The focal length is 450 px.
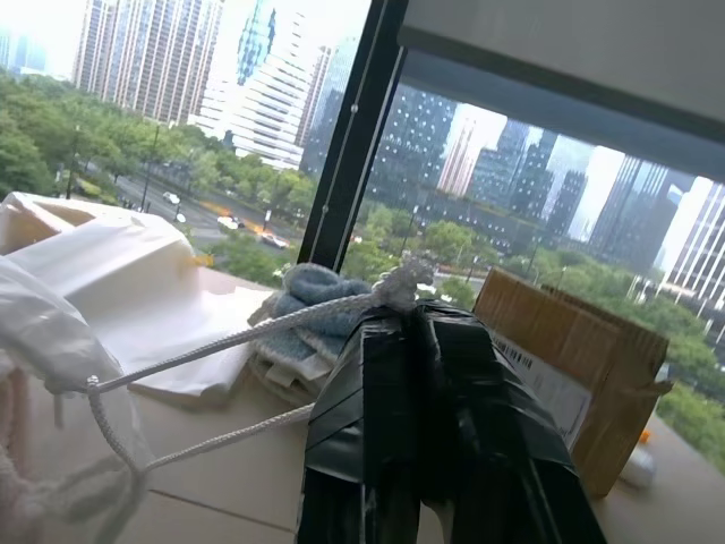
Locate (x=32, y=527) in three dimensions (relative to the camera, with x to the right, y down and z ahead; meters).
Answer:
(-0.113, 0.089, 0.155)

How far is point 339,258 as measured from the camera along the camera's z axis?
660mm

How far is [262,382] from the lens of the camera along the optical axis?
33.1 cm

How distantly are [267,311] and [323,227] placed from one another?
27.5 cm

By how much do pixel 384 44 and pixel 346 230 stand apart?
9.74 inches

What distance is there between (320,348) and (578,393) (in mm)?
190

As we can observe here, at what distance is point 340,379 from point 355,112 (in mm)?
570

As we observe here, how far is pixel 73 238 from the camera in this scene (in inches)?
14.42

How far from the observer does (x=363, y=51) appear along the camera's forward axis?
570mm

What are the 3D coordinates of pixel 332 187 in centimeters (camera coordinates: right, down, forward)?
(-3.4, -11.8, 62.5)

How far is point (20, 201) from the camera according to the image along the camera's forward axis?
15.95 inches

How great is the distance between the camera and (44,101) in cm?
89.7

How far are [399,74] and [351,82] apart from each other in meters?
0.06

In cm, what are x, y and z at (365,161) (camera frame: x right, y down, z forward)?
(1.1, -15.2, 61.5)

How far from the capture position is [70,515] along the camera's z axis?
0.16 meters

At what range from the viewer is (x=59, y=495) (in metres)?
0.17

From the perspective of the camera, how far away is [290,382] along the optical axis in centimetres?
32.1
